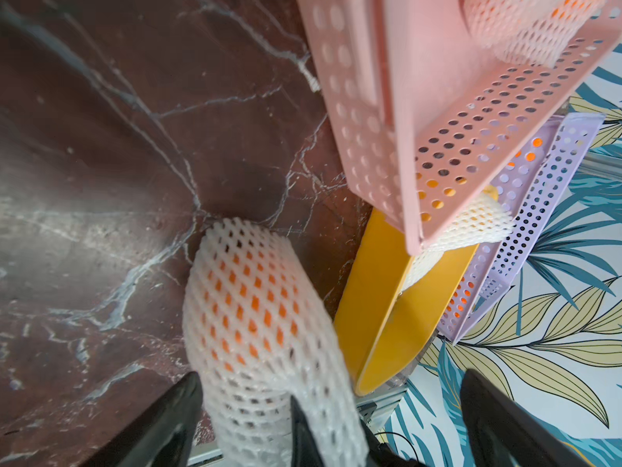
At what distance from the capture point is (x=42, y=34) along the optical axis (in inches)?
3.96

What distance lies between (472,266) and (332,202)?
25.9 centimetres

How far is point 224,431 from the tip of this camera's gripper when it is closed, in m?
0.08

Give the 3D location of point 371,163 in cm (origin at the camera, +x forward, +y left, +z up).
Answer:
(16.3, -3.9, 4.2)

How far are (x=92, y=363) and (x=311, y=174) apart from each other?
17.5 centimetres

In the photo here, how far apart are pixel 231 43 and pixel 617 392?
0.85 metres

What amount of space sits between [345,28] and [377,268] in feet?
0.57

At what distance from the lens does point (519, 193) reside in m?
0.29

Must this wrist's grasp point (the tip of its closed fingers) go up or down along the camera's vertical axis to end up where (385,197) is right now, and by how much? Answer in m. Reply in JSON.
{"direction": "up", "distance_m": 0.073}

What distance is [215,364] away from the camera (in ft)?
0.42

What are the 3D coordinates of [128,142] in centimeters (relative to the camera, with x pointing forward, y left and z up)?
(12.8, 8.4, 3.9)

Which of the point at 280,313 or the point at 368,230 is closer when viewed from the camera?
the point at 280,313

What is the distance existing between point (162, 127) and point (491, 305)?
0.59 m

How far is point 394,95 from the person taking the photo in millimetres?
98

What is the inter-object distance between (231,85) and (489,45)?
22.6 cm

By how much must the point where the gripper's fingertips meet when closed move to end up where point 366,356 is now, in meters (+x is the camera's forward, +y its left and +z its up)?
(0.153, -0.046, -0.060)

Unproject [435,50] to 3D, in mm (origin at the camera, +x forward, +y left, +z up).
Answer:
(210, -105, 144)

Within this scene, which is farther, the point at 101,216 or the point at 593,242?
the point at 593,242

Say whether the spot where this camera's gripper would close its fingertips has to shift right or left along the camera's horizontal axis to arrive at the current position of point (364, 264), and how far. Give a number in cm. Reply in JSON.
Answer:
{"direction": "right", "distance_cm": 4.7}

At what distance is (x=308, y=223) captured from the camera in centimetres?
21.7

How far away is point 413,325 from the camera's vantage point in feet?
1.20

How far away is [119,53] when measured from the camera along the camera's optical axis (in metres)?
0.11

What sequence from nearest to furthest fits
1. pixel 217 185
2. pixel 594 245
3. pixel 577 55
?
pixel 217 185 < pixel 577 55 < pixel 594 245

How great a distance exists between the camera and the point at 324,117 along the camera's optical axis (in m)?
0.18

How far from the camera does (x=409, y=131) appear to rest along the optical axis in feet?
0.36

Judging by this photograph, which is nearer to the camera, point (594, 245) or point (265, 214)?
point (265, 214)

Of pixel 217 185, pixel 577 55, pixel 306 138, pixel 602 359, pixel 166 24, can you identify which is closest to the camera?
pixel 166 24
